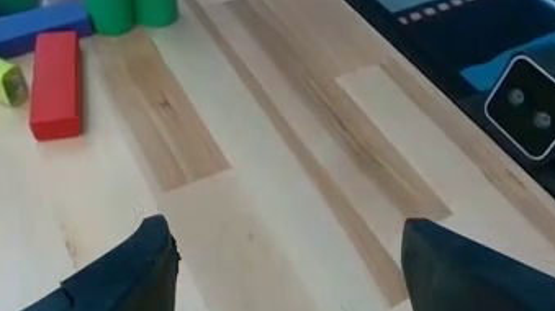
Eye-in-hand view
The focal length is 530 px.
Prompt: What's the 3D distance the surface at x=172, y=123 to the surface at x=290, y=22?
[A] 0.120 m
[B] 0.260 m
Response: A

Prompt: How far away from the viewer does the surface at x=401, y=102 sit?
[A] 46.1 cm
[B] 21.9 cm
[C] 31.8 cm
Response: C

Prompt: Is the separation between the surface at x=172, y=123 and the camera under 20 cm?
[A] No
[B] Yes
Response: A

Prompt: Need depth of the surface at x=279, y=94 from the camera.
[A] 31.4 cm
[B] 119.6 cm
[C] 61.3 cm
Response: A

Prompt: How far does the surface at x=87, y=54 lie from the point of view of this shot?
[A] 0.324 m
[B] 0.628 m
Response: A

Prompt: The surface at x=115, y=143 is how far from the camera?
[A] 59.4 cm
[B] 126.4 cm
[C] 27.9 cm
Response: C

